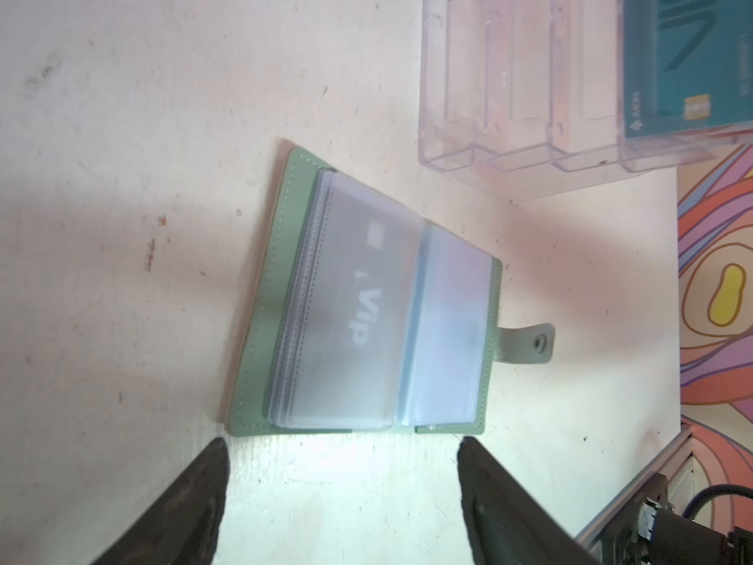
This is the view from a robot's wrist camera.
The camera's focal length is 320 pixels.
Compute the lateral displacement of the green cover at pixel (508, 344) from the center of the fingertips. Use a full sentence.
The side-to-side move that centers the gripper on the green cover at pixel (508, 344) is 11.7 cm to the right.
How far in front of the end effector tip, along its axis, is the green cover at pixel (508, 344)? Use a full sentence.
Ignoring sideways offset, the green cover at pixel (508, 344) is ahead of the fingertips along the tool axis by 11.4 cm.
